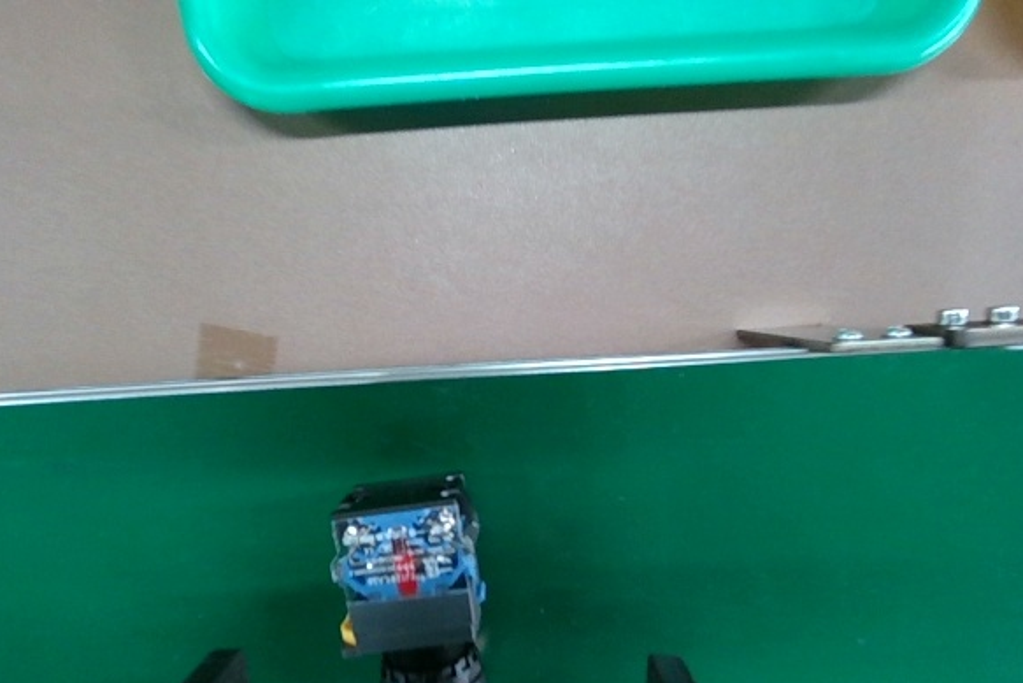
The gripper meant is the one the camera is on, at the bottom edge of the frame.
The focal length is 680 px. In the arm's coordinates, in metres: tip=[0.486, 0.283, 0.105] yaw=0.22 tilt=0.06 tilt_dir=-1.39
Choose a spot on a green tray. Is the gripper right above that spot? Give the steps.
Green tray: at (276, 53)
Where the gripper would land: (452, 671)
Offset right in the image: about -0.062 m
Offset up in the image: about 0.174 m
Image right, in the arm's axes = (cos(yaw), sin(yaw)) = (cos(0.22), sin(0.22)) = (0.976, 0.218)
Image up, in the arm's axes = (-sin(yaw), cos(yaw)) = (-0.218, 0.976)
Move = offset right * image right + offset up * image up = -0.062 * (0.976, 0.218) + 0.174 * (-0.218, 0.976) = (-0.098, 0.156) m
New position = tip + move = (0.486, 0.283) + (-0.098, 0.156) = (0.388, 0.439) m
Distance to move = sqrt((-0.098)^2 + 0.156^2) = 0.184 m
Lined up (within 0.02 m)? 0.184 >= 0.02, so no
